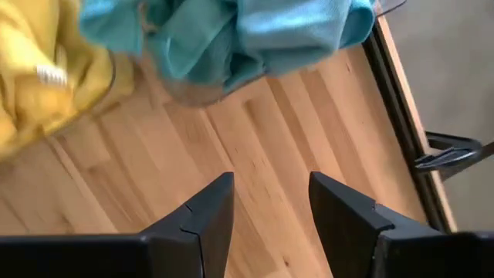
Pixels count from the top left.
Question: Please estimate how far the yellow towel at (57, 72) lies ahead of the gripper tips along its pointing axis. In centimeters, please. Just the number.
Answer: 10.7

Question: find the forward offset of the teal towel at (220, 42) from the fingertips along the approach axis
In centimeters, please. Just the number.
Answer: 13.1

Question: In the wrist camera image, what side-to-side and up-down translation aligns the tool tip with the teal towel at (220, 42), in centimeters? Just the number. Use signs: + is right and up.
Answer: -3.7, 5.9

Question: What's the sideways correction so the jaws line up with the yellow towel at (57, 72), in centimeters? Just the number. Use signs: + is right.
Answer: -16.5

